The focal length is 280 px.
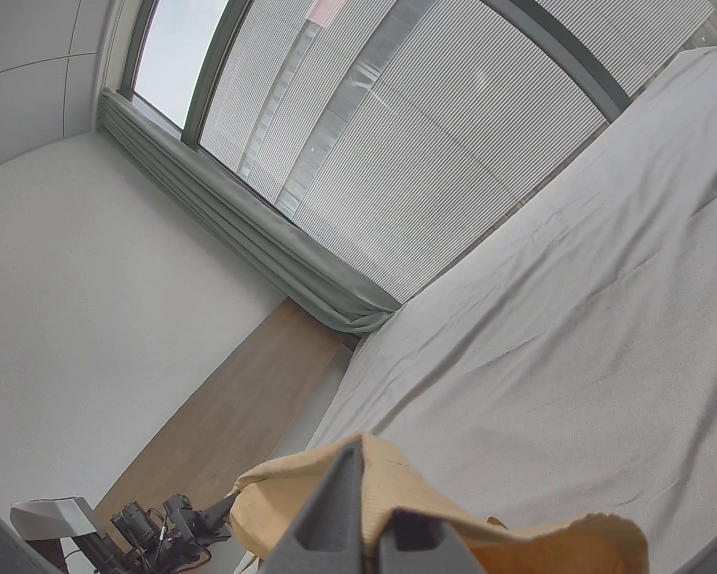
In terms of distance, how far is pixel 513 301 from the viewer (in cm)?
56.1

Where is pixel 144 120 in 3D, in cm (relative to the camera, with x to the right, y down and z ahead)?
(-131.6, -103.1, 129.6)

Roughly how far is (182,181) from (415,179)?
1.270 metres

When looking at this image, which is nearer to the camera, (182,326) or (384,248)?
(182,326)

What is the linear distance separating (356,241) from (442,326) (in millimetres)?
764

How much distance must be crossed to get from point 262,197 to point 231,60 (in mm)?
789

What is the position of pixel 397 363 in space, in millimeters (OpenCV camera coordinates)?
(128, 248, 875)

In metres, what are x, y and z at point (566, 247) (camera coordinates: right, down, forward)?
(0.448, -0.090, 0.504)

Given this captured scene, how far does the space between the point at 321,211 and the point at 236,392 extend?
0.954 metres

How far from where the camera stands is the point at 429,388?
0.602 m

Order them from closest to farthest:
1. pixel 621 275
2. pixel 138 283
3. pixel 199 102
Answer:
pixel 621 275, pixel 138 283, pixel 199 102

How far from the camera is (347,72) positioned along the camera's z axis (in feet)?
3.380

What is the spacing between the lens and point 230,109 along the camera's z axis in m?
1.300

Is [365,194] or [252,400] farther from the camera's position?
[365,194]

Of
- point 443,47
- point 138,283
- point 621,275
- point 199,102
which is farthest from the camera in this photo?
point 199,102

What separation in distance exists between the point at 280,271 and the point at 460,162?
3.293 feet

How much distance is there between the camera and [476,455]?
349 millimetres

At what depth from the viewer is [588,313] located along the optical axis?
0.344m

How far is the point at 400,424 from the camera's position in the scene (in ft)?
1.942

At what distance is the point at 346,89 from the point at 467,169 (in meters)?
0.631

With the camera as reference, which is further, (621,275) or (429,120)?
(429,120)

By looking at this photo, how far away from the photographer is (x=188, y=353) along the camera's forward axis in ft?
3.512

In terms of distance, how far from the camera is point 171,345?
1.048m
